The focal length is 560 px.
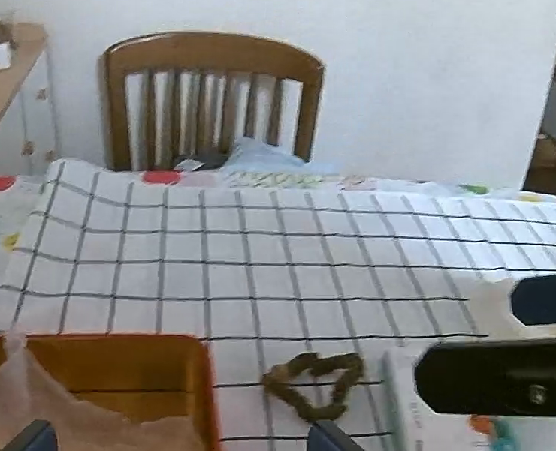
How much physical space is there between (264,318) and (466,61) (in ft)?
3.766

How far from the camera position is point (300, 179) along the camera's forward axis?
66.6 cm

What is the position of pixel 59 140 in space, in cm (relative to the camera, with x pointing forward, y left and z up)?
(125.2, 50.7, 21.1)

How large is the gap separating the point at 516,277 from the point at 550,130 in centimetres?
291.2

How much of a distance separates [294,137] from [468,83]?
53.5cm

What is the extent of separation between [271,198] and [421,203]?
0.179 metres

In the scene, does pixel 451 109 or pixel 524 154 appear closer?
pixel 451 109

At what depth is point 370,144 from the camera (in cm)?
143.0

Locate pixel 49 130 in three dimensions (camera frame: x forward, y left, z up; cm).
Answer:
(113.4, 48.3, 21.6)

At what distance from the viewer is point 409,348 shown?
1.360 ft

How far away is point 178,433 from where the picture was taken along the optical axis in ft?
1.086

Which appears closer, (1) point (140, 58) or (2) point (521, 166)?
(1) point (140, 58)

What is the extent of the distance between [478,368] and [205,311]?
0.354m

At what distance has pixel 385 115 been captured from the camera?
1.393 m

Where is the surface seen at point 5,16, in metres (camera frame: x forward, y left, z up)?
(1.067, 0.569, 0.478)

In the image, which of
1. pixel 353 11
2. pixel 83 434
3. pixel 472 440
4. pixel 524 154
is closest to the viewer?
pixel 83 434

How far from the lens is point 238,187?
63.2cm

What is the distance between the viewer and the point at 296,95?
47.58 inches

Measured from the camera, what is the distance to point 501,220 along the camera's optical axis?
2.126 ft

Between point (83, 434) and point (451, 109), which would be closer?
point (83, 434)

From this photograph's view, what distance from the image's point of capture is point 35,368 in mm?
308

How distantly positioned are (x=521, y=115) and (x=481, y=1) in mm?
355

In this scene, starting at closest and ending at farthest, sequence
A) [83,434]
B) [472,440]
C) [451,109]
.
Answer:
[83,434], [472,440], [451,109]
